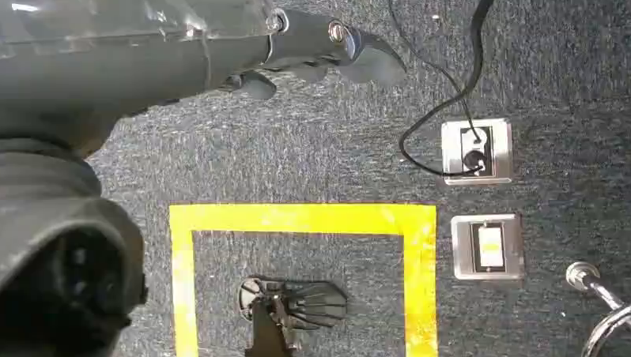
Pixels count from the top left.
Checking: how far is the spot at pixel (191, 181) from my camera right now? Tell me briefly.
In this image, the depth of the spot at pixel (191, 181) is roughly 24.8 inches.
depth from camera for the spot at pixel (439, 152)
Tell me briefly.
The estimated depth of the spot at pixel (439, 152) from the camera is 19.9 inches.
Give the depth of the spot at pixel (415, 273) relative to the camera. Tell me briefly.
The distance from the camera to the spot at pixel (415, 273) is 21.0 inches.
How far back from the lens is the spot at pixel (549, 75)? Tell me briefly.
From the lens, the spot at pixel (549, 75) is about 17.9 inches away.
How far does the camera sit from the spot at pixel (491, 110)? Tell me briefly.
The spot at pixel (491, 110) sits 18.9 inches from the camera.
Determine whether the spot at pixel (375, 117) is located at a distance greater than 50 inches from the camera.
No
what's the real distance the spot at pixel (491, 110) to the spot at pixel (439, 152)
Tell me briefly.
Going straight from the spot at pixel (491, 110) to the spot at pixel (439, 152) covers 3.5 inches.
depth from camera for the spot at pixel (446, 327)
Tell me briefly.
In this image, the depth of the spot at pixel (446, 327) is roughly 20.8 inches.
